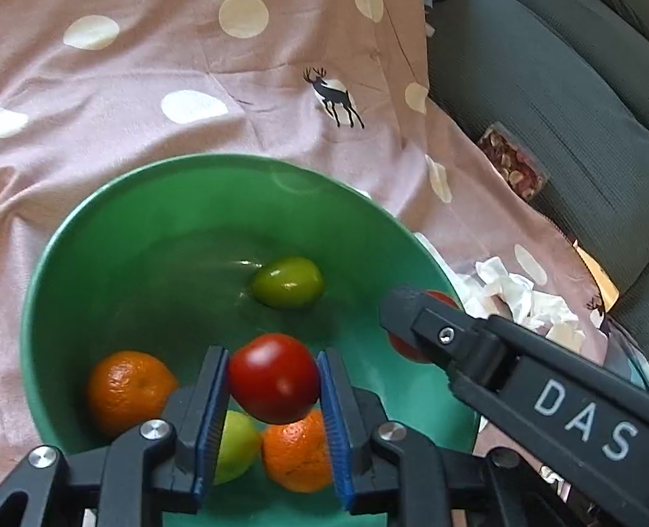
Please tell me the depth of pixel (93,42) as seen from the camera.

~31.1 centimeters

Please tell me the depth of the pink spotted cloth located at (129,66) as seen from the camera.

~33.3 centimeters

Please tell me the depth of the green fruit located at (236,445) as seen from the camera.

~14.9 centimeters

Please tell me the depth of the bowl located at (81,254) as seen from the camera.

~14.2 centimeters

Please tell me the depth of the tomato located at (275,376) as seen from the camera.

~10.4 centimeters

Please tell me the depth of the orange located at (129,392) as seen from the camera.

~13.4 centimeters

